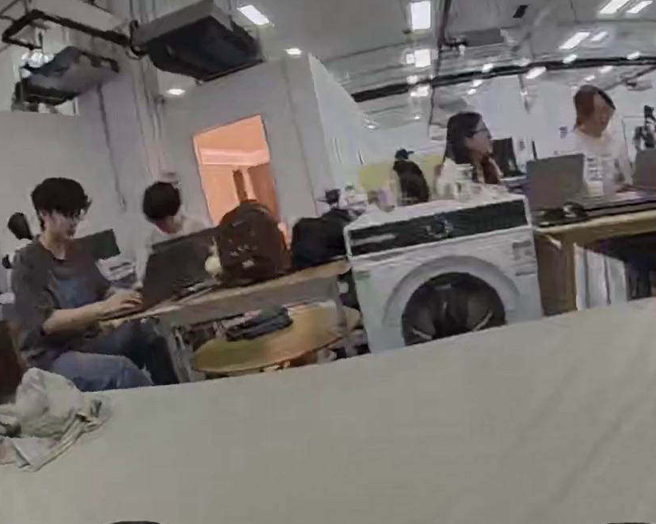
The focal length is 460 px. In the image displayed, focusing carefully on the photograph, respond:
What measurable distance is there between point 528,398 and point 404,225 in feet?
2.63

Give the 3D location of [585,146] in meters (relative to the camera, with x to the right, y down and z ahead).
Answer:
(1.299, -0.636, 2.061)

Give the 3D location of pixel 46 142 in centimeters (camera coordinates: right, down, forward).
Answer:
(-362.5, -160.3, 509.9)

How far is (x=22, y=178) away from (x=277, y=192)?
3411 mm

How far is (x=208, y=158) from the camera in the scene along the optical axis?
6.46 meters

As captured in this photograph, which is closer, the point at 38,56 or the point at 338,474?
the point at 338,474

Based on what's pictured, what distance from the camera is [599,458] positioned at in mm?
462

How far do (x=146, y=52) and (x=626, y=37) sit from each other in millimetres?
7439

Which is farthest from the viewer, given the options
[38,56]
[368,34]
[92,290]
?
[368,34]

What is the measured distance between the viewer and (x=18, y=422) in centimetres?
88.3

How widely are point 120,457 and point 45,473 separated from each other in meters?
0.18

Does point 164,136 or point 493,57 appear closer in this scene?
point 164,136

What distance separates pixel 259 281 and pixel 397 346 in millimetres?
507

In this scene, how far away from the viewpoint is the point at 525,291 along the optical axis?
4.425 ft

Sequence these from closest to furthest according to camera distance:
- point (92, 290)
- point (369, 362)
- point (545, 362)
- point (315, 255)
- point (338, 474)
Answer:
1. point (338, 474)
2. point (545, 362)
3. point (369, 362)
4. point (315, 255)
5. point (92, 290)

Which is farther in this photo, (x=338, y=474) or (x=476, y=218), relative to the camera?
(x=476, y=218)

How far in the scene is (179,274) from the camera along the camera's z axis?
1.67 m

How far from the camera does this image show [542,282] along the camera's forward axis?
4.542 ft

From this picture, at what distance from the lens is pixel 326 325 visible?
6.267 feet

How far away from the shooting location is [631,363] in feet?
2.18

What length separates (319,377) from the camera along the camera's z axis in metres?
1.01

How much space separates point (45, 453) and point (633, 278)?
7.934 ft

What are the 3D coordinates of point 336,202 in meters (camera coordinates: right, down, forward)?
(0.045, -0.365, 2.758)
